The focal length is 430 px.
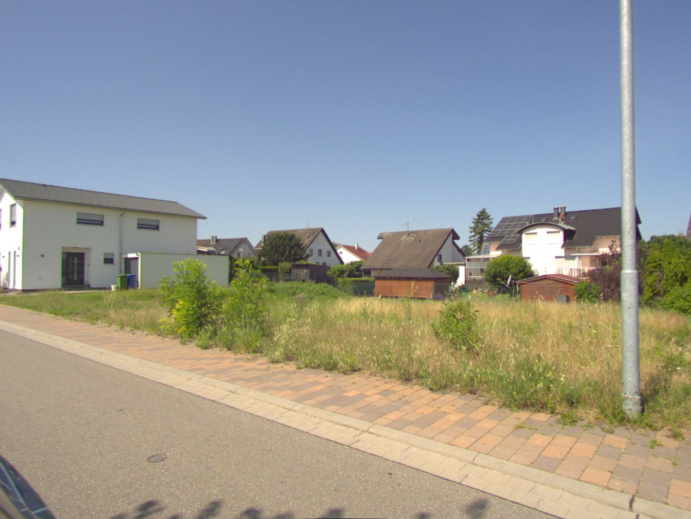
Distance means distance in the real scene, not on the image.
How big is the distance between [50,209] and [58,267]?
3.63m

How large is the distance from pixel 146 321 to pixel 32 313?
738 cm

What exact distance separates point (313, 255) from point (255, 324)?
71918 millimetres

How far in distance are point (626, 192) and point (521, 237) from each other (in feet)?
170

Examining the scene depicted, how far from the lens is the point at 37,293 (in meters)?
22.6

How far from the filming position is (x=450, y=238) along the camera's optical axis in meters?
64.4

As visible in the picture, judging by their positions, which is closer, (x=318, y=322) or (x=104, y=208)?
(x=318, y=322)

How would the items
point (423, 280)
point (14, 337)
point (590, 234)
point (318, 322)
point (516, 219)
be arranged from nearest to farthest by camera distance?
1. point (318, 322)
2. point (14, 337)
3. point (423, 280)
4. point (590, 234)
5. point (516, 219)

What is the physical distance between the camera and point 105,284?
99.5 ft

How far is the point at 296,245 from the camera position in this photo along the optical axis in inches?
2599

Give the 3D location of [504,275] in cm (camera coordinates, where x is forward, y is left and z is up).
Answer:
(3560, -1318, -127)

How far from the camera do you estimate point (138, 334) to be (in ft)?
33.1

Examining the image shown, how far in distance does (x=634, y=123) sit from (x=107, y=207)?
107 feet

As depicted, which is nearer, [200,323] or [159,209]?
[200,323]

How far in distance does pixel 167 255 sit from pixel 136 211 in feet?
12.8

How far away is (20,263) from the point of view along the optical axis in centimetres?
2696

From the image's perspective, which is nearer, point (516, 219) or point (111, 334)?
point (111, 334)

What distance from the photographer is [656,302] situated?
27061 millimetres

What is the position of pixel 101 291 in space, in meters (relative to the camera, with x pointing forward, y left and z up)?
(30.12, 16.98, -2.14)

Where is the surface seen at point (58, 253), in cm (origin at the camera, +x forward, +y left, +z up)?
(2816, 1873, 37)

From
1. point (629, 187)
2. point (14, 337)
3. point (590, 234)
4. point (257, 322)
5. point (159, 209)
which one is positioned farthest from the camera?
point (590, 234)

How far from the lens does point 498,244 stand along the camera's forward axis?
56.1 m

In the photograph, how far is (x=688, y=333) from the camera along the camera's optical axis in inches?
570
